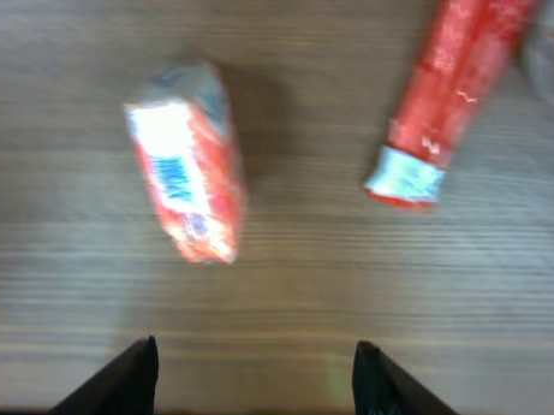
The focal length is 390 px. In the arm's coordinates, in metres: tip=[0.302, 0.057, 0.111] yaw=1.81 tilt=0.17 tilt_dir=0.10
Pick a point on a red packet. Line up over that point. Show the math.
Red packet: at (478, 24)
Spot straight below the gripper: (262, 147)
Offset right in the image ≈ 0.082 m
Offset up in the image ≈ 0.059 m
Image right, in the arm's axes = (cos(yaw), sin(yaw)) = (cos(1.81), sin(1.81)) = (-0.237, 0.972)
Image up, in the arm's axes = (-sin(yaw), cos(yaw)) = (-0.972, -0.237)
Move = offset right · image right + offset up · image up = 0.082 · (-0.237, 0.972) + 0.059 · (-0.972, -0.237) = (-0.077, 0.066) m
Target = tip + move = (0.302, 0.057) + (-0.077, 0.066) = (0.225, 0.123) m
Distance to move = √((-0.077)² + 0.066²) = 0.101 m
Lined up before moving (within 0.02 m)? 0.101 ≥ 0.02, so no
